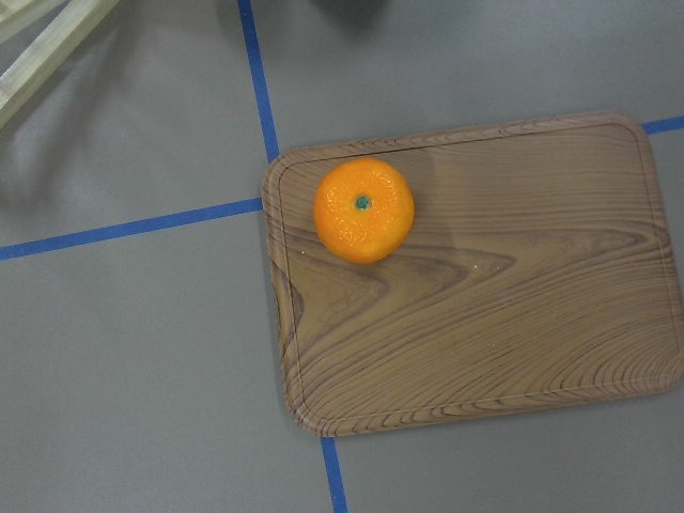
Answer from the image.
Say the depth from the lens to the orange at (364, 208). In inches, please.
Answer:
13.0 in.
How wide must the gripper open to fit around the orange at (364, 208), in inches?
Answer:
It's about 2.7 in across.
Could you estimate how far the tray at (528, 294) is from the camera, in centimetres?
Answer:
Maybe 37.5 cm.
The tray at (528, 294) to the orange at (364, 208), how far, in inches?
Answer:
The distance is about 5.8 in.
